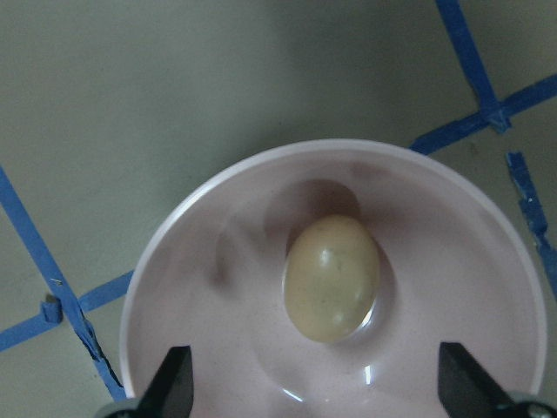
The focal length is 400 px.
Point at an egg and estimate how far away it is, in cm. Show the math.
Pixel: (332, 274)
Edges: (322, 341), (341, 215)
Apparent size = √((341 − 322)² + (341 − 215)²) = 127 px
Physical size ≈ 5.6 cm
Distance = focal length × physical size ÷ apparent size = 400 × 5.6 ÷ 127 = 17.6 cm
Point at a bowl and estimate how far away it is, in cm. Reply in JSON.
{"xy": [459, 279], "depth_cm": 17.4}
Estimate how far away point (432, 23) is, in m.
0.193
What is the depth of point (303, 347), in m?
0.206
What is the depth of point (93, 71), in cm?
19.5
